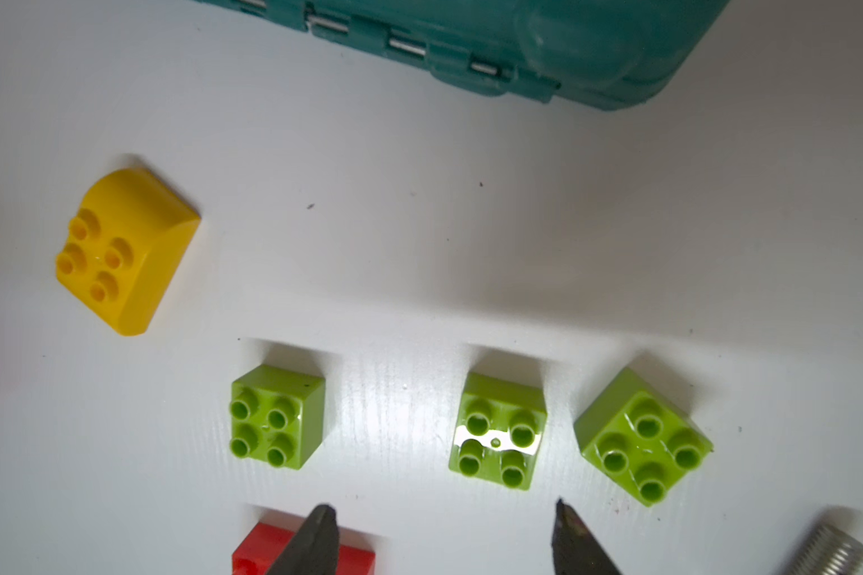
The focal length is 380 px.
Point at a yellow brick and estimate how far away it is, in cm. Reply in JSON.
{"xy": [129, 250], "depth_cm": 14.5}
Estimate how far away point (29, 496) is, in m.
0.207
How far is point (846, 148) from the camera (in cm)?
12.2
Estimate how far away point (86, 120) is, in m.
0.156
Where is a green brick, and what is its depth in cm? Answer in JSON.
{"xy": [498, 436], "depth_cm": 14.0}
